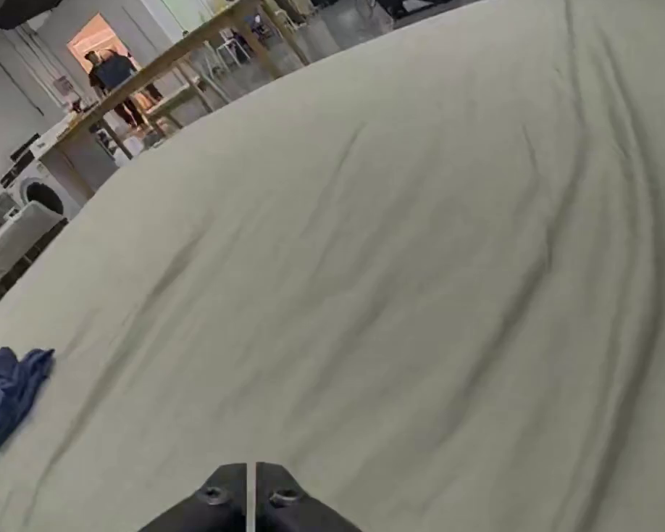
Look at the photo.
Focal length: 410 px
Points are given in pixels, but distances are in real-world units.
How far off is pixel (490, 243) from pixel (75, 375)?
41.9 centimetres

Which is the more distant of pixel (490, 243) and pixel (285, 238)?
pixel (285, 238)

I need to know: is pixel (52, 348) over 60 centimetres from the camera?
no

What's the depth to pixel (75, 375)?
37.4 centimetres

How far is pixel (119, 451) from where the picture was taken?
26.0 centimetres

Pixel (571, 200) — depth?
25.4 centimetres

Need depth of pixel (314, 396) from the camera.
23.1 centimetres

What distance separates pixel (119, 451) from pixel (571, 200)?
37.4 centimetres

